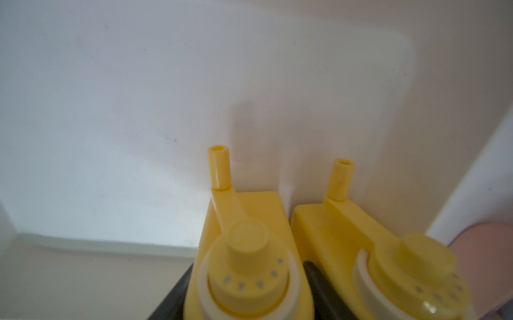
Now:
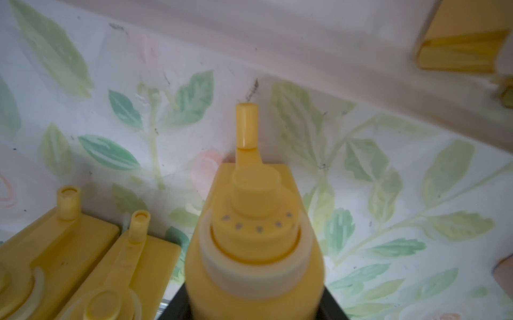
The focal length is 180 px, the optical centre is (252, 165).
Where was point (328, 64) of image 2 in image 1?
[175, 256]
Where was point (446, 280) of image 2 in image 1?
out of view
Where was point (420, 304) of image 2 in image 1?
out of view
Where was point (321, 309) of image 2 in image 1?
on the gripper
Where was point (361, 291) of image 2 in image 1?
out of view
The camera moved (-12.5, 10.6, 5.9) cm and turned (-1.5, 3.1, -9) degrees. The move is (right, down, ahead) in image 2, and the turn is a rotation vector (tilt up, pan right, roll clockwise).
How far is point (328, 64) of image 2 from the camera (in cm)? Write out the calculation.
Same point in image 1: (175, 256)
Lens distortion: small, but non-square pixels can throw off triangulation
Estimated depth ≈ 9.5 cm
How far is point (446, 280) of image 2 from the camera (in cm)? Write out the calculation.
Same point in image 1: out of view, so can't triangulate
Estimated depth ≈ 17.7 cm
